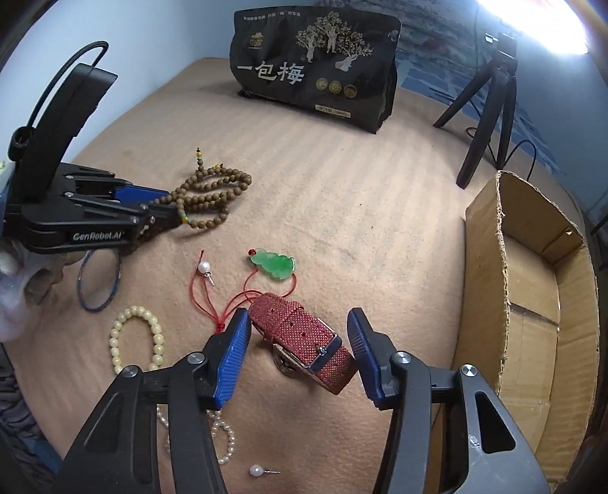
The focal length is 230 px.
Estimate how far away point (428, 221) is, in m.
0.180
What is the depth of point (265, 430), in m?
0.110
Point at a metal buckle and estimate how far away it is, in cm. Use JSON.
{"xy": [326, 354], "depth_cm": 9.5}
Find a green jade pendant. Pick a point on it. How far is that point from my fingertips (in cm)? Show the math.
Where the fingertips would meet: pixel (301, 317), depth ≈ 12.9 cm
Green jade pendant: pixel (274, 264), depth ≈ 15.9 cm
Forward = object depth − fingertip depth = 15.9 − 12.9 = 3.0 cm
Right of the fingertips ≈ -1.8 cm
Down from the fingertips ≈ -2.9 cm
Straight-line distance = √(forward² + right² + down²) = √(3.0² + (-1.8)² + (-2.9)²) = 4.5 cm
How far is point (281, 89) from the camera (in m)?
0.256
